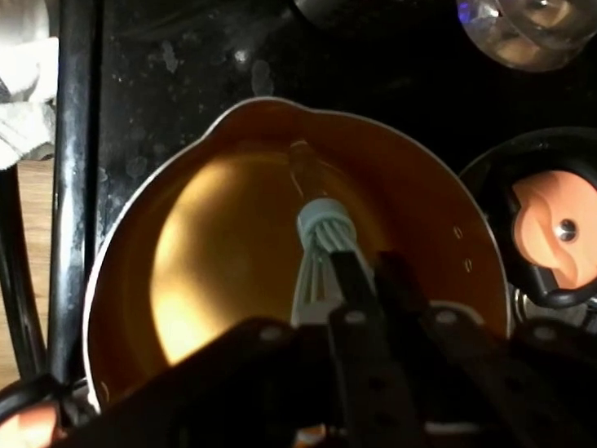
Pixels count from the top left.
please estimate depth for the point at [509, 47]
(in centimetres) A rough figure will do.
Roughly 26 cm.

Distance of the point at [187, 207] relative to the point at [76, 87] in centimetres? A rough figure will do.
The distance is about 11 cm.

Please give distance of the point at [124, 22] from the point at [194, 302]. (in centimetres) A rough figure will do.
About 20 cm.

